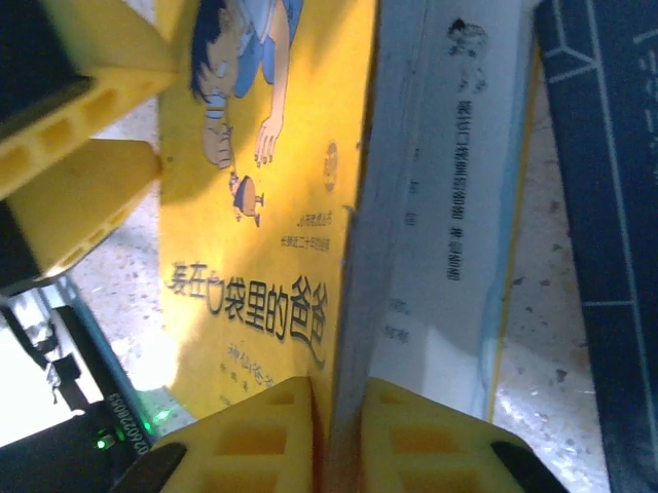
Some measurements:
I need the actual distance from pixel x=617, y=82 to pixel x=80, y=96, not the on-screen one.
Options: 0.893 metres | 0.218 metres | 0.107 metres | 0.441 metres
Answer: 0.107 metres
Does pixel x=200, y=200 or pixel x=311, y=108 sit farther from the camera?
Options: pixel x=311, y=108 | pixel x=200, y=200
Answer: pixel x=200, y=200
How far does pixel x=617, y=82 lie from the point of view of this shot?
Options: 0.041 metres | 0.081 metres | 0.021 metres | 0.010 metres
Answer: 0.081 metres
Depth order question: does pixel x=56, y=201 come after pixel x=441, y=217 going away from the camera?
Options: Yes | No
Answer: Yes
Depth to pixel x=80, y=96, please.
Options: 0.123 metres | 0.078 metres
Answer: 0.078 metres
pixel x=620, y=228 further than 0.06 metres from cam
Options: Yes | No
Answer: Yes
